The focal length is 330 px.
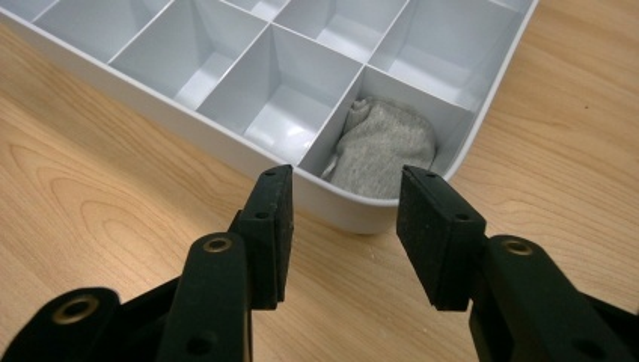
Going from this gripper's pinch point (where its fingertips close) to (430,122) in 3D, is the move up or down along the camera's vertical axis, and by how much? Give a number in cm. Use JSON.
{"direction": "up", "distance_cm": 3.9}

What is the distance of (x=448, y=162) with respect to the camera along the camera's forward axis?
15.2 centimetres

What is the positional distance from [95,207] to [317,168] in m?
0.147

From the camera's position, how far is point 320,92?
8.66 inches

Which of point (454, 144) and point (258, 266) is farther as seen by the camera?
point (454, 144)

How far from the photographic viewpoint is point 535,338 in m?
0.048

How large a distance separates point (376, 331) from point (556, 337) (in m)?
0.145

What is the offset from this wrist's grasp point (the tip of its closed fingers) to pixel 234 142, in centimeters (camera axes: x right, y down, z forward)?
(-4.5, -2.3, 2.7)

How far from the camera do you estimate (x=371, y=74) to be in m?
0.177

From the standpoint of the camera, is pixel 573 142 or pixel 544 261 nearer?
pixel 544 261

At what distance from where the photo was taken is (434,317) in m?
0.180

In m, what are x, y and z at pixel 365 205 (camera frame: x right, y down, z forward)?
(0.016, 0.009, 0.113)

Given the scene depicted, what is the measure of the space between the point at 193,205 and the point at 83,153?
3.58 inches

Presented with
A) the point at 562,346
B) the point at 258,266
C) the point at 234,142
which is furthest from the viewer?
the point at 234,142

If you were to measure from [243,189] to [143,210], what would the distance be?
2.53 inches

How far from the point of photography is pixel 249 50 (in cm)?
18.2

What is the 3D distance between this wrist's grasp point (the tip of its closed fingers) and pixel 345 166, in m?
0.069

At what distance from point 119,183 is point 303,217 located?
0.408 feet

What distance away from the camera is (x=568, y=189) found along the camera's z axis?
20.6 cm

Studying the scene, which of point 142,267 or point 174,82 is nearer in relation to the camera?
point 142,267

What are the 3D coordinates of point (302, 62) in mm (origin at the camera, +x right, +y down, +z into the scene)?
(-10, -73, 202)

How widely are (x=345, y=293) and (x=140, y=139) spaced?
17.2cm

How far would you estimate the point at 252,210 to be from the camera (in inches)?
3.00

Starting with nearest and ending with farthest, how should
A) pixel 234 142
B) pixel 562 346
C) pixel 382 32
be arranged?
pixel 562 346, pixel 234 142, pixel 382 32

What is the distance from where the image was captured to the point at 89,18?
0.211 metres

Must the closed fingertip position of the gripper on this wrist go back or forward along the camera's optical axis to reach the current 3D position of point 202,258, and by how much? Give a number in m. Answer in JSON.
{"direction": "back", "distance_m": 0.049}

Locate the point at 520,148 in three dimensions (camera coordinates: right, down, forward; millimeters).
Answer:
(134, -21, 217)
